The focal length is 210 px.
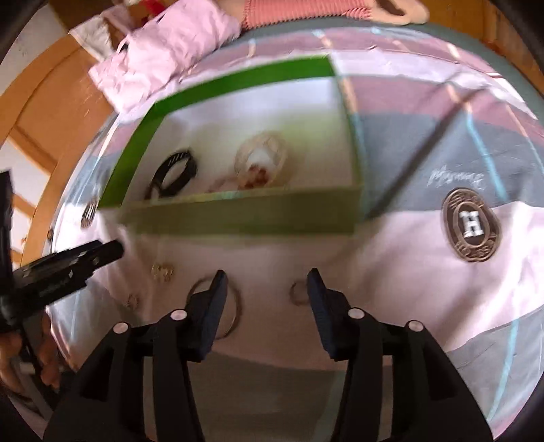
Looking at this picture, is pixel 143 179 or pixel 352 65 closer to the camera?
pixel 143 179

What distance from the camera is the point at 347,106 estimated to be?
13.7cm

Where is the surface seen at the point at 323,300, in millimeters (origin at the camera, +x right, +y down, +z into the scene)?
(24, 35, 85)

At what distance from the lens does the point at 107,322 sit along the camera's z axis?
0.200 meters

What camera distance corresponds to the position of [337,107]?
0.240 m

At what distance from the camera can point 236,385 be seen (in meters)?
0.139

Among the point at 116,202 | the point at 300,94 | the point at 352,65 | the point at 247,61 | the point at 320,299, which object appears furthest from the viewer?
the point at 247,61

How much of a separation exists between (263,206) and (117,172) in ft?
0.704

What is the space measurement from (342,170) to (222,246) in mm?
142

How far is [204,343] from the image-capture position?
0.066 meters

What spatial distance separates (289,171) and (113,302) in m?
0.282

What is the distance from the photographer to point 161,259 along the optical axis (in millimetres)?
216

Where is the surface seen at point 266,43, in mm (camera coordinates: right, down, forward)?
(-8, -515, 442)

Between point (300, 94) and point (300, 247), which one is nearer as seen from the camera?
point (300, 247)

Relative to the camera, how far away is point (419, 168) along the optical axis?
0.163m

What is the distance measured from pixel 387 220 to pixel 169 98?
13.24 inches

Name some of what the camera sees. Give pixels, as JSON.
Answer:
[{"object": "pink cloth", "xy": [163, 54]}, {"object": "ring", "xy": [299, 294]}, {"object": "bangle", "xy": [237, 313]}]

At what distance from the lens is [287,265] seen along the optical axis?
17.5 centimetres
